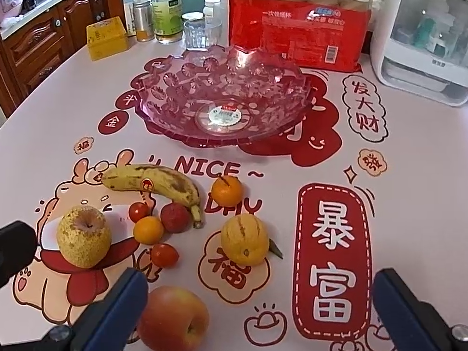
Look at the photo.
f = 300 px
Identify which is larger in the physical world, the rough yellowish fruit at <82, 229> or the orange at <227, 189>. rough yellowish fruit
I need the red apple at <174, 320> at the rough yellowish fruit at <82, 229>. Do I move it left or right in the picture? left
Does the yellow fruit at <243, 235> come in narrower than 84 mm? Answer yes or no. yes
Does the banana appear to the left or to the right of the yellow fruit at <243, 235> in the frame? left
